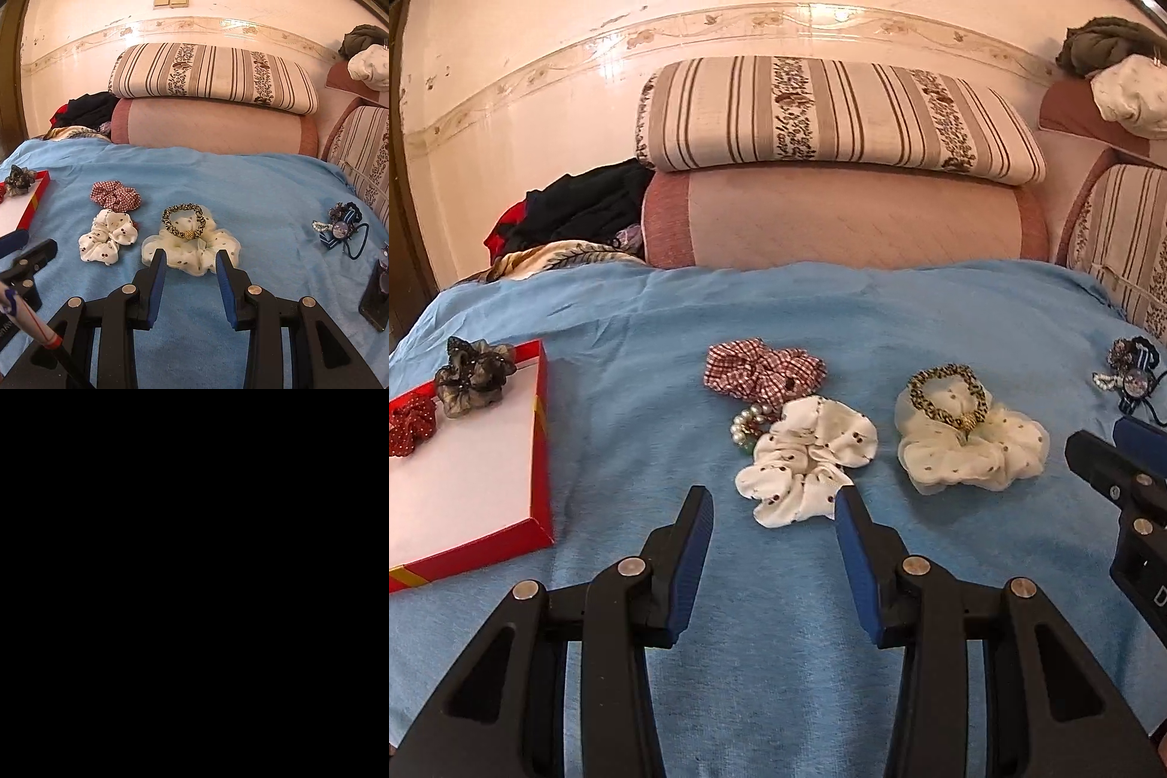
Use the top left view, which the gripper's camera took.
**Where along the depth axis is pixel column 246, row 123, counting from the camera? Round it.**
57 cm

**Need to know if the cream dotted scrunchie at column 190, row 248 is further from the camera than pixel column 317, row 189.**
no

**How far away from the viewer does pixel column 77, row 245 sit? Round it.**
24 cm

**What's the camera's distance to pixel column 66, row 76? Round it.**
73 cm

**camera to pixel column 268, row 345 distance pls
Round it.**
4 cm

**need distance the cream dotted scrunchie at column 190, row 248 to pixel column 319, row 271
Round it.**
20 cm

